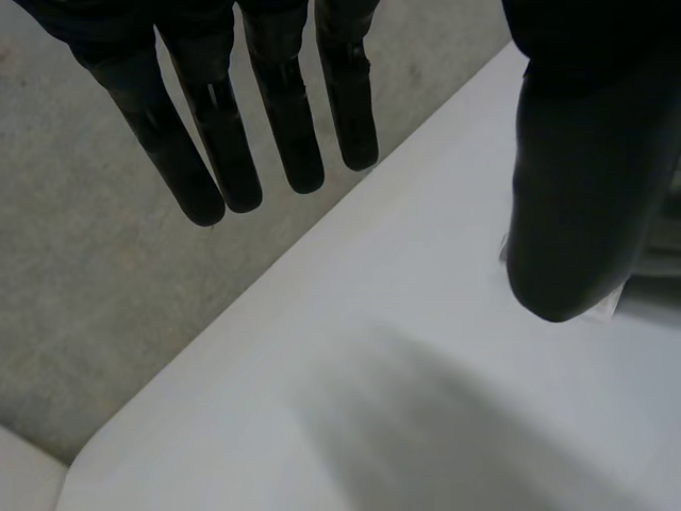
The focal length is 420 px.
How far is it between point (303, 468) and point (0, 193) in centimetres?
49.7

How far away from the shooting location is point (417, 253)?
394 millimetres

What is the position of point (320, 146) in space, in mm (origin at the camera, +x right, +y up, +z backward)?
(-32, 176, -651)

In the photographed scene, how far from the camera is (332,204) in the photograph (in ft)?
2.201

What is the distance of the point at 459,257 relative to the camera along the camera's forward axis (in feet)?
1.141

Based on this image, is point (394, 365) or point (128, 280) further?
point (128, 280)

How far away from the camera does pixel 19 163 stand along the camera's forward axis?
500mm

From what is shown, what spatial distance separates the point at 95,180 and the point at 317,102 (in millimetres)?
329

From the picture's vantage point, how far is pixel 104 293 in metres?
0.560

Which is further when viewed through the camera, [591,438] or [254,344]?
[254,344]

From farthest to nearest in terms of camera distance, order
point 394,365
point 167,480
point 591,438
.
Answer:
point 167,480, point 394,365, point 591,438

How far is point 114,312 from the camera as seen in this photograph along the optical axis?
1.866ft

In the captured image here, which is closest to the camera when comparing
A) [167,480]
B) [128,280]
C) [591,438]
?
[591,438]

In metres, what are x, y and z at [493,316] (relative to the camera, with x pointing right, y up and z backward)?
(0.100, -0.038, -0.274)

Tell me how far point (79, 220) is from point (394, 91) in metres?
0.504

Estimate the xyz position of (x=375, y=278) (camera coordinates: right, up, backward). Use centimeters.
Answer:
(3.3, -1.9, -40.8)

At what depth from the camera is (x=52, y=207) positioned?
20.50 inches

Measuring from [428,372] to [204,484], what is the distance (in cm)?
20.0

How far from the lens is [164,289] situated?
1.935 feet

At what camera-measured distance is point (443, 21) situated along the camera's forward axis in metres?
0.701

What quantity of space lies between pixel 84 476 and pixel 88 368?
0.450 ft

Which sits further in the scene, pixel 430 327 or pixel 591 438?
pixel 430 327

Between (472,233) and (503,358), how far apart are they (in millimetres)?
142
